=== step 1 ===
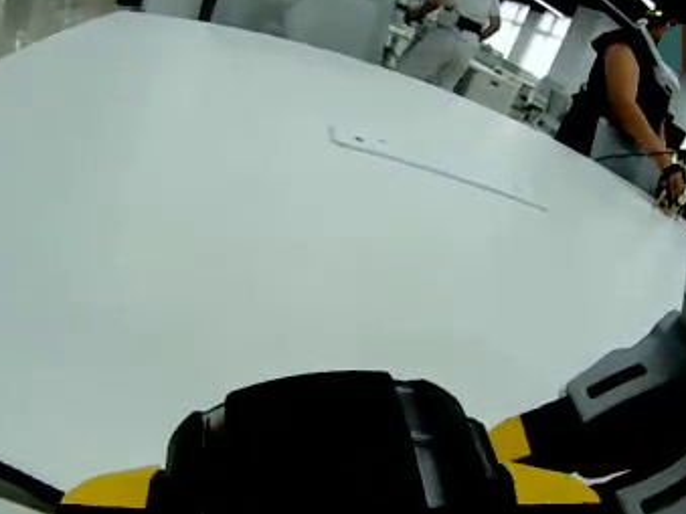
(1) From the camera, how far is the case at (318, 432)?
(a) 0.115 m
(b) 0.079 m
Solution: (b)
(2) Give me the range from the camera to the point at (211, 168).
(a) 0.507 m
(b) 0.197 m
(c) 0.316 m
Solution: (c)
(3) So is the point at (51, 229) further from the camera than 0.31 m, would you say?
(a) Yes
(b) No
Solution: (b)
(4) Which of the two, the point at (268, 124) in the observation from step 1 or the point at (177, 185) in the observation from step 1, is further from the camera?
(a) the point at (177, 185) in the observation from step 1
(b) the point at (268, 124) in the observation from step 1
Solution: (b)
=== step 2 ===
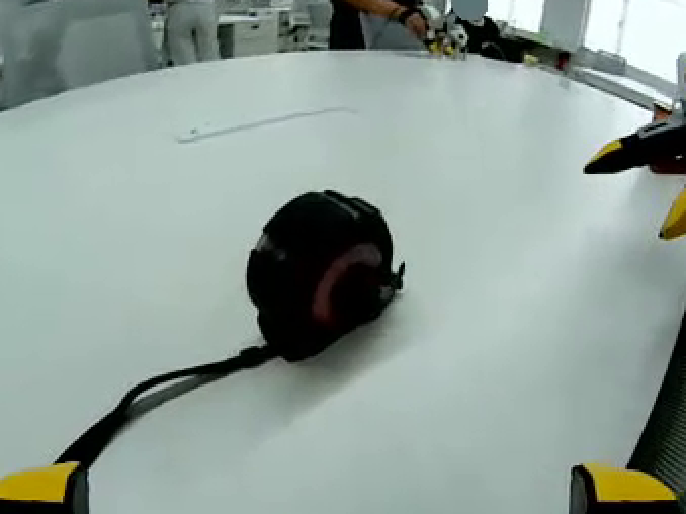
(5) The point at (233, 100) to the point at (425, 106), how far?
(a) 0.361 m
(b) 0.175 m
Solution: (a)
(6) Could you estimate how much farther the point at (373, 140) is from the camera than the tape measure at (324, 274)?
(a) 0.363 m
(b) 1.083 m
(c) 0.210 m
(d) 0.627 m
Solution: (a)
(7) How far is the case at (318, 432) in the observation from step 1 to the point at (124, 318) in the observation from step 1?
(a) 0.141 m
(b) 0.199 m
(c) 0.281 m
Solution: (a)
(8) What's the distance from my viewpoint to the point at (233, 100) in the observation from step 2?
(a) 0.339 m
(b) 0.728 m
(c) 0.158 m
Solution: (b)
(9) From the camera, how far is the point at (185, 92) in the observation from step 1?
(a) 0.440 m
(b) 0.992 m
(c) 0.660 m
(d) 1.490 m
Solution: (a)
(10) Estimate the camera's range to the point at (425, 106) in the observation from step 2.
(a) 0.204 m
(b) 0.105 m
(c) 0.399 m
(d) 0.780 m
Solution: (d)
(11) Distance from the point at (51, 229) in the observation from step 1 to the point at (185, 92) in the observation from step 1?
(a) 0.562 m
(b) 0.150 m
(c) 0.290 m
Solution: (c)
